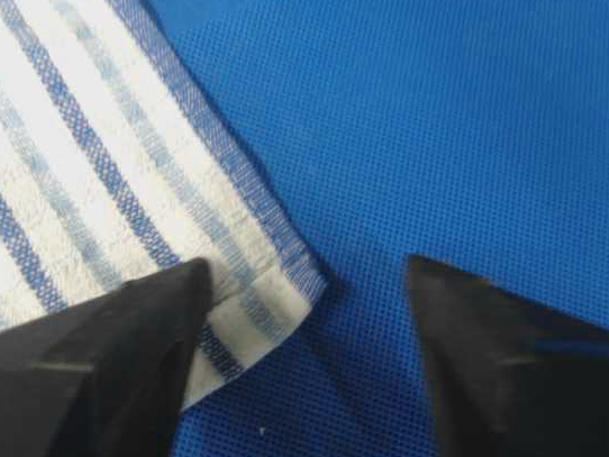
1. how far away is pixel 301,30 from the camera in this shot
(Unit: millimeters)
183 mm
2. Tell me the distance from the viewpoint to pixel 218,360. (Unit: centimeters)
16 cm
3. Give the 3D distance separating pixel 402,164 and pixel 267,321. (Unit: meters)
0.05 m
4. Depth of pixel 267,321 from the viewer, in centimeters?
15 cm
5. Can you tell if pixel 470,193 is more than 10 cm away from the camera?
yes
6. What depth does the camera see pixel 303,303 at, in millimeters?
152 mm
